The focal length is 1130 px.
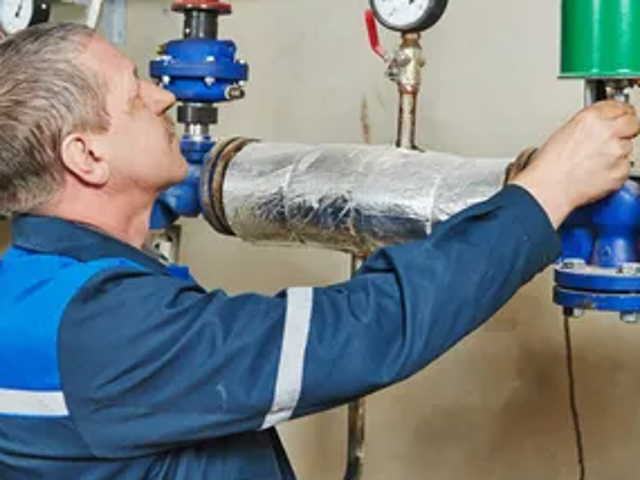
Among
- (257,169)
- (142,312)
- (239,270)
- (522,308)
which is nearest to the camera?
(142,312)

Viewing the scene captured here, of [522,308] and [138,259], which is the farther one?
[522,308]

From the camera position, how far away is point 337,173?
4.58 feet

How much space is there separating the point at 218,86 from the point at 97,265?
480 mm

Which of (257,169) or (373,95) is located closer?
(257,169)

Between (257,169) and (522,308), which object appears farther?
(522,308)

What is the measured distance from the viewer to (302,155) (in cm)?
145

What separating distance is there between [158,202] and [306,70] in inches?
24.0

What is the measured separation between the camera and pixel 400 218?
1.34m

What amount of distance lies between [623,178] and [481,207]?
0.18 m

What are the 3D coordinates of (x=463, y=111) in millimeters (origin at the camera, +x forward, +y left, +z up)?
(1864, -237, 213)

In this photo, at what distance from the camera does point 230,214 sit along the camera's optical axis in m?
1.49

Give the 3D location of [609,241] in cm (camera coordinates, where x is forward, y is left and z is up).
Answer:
(118, -30, 0)

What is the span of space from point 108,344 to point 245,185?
48 centimetres

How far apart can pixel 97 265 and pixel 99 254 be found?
25 millimetres

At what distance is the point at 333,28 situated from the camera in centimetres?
200

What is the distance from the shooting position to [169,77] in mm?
1503

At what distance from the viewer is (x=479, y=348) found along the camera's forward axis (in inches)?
73.4

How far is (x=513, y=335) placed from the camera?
1822 mm

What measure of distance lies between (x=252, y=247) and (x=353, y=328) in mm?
1174

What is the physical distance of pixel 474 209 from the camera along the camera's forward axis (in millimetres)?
1034

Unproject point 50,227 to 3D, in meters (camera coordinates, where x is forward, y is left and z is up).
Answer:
(1.14, 0.27, 0.01)

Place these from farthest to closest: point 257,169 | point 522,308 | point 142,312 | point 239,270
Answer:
1. point 239,270
2. point 522,308
3. point 257,169
4. point 142,312
